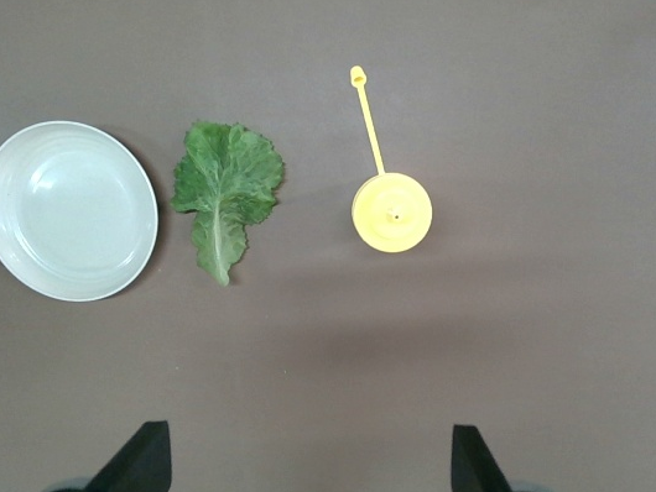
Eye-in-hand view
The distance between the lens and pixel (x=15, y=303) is 0.58 m.
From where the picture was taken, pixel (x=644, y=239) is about 0.52 m away.
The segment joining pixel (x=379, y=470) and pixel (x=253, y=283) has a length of 0.28 m.
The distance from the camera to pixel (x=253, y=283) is 0.56 m.
